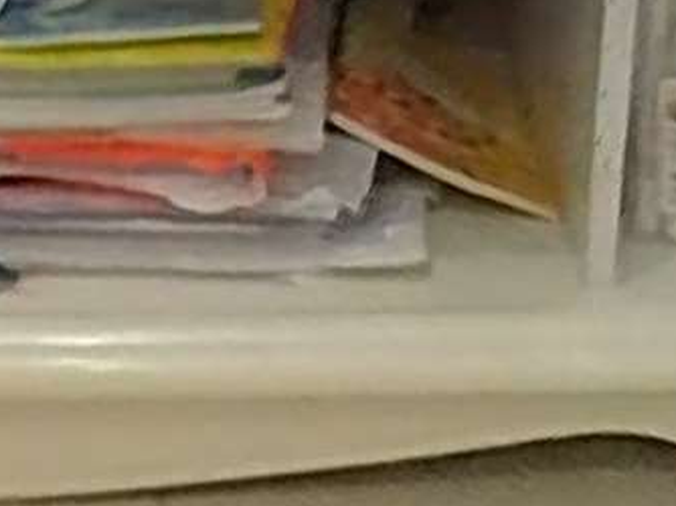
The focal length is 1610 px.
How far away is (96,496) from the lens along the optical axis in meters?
0.823

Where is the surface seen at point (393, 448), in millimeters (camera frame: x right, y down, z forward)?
(28, 97, 807)

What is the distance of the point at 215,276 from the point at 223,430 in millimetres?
76

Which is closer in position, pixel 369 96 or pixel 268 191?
pixel 268 191

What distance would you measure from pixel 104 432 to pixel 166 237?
101 millimetres

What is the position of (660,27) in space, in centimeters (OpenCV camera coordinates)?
(16.5, -11.5, 81.2)

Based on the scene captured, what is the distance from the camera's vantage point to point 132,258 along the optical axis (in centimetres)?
80.0

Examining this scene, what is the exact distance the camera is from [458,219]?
862mm

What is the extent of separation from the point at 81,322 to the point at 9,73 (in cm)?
12.8

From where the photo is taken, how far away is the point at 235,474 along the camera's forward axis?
822 mm

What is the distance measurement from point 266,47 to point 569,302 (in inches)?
7.78

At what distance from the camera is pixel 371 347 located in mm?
786

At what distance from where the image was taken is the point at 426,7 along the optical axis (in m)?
1.228

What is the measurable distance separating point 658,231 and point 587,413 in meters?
0.109

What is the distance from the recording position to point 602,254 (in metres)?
0.784

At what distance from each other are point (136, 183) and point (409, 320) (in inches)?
5.86

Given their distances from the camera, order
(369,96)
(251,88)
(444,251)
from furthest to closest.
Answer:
(369,96) > (444,251) > (251,88)

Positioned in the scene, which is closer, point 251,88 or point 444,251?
point 251,88

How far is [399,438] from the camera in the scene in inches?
31.53

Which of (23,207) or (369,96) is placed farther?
(369,96)

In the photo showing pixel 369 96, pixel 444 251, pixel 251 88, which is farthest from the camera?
pixel 369 96

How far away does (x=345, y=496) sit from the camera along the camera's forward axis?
851mm

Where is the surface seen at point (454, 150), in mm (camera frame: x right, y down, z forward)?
(66, -58, 907)
